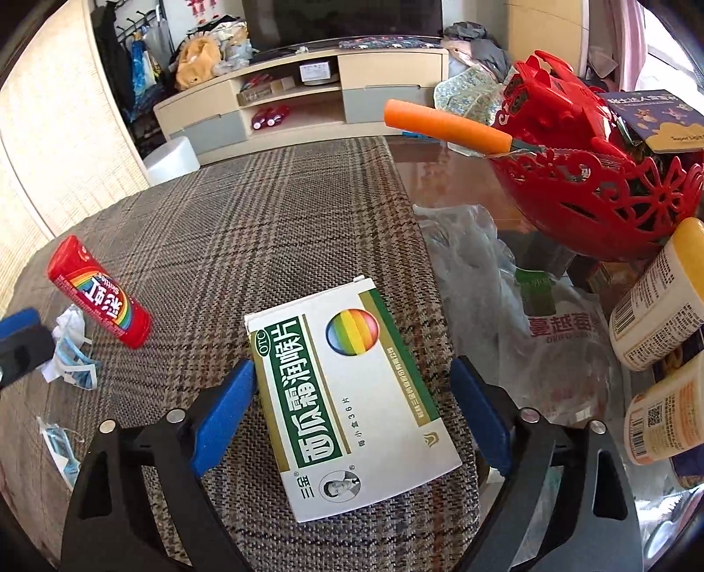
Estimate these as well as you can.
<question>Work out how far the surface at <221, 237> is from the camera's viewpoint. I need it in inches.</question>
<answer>8.1</answer>
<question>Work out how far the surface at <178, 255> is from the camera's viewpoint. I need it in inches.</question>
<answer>7.9</answer>
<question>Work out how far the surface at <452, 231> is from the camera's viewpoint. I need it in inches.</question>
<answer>11.2</answer>
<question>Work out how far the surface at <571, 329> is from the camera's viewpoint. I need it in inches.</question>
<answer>8.2</answer>
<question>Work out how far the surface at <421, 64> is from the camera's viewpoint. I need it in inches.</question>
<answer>33.6</answer>
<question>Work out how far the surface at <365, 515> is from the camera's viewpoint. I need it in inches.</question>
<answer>3.4</answer>
